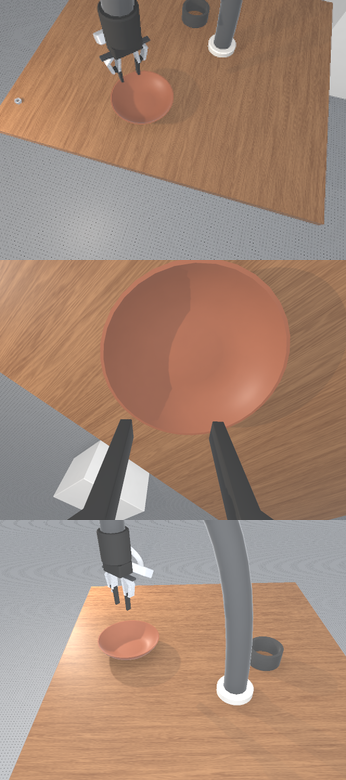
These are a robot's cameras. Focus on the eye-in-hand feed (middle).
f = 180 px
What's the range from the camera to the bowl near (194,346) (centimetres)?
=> Roughly 20.2cm.
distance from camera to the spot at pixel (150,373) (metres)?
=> Roughly 0.219m.
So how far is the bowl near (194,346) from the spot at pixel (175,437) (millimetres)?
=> Roughly 149mm.
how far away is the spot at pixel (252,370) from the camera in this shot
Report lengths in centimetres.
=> Roughly 20.2cm.
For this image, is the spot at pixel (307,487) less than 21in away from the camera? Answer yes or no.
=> Yes.
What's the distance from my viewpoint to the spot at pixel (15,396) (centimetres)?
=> Roughly 118.3cm.
